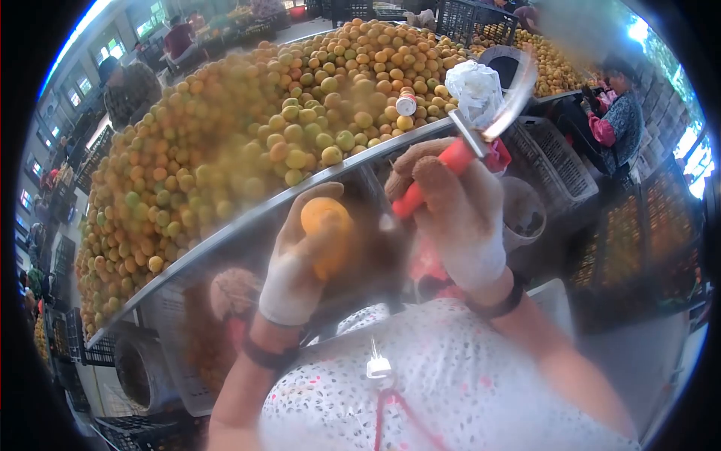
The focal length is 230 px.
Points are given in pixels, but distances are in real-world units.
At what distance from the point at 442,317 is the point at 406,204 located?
0.445 feet

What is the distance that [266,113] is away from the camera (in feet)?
2.010

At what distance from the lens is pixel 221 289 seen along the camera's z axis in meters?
0.415

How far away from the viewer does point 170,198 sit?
48.7cm

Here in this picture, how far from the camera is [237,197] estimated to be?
1.673ft

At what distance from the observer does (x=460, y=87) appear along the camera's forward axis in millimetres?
534

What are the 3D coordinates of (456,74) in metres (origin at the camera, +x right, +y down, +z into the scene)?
(0.257, -0.453, 0.529)

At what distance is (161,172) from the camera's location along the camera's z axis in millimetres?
464

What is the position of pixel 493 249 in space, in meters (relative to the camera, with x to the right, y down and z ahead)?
(0.095, 0.015, 0.157)

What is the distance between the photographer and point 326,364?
0.211 metres

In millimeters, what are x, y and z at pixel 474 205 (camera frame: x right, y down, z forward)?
(74, -17, 149)

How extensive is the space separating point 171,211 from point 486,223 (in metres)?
0.736

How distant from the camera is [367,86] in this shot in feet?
2.009

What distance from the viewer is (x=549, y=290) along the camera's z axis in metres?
0.550
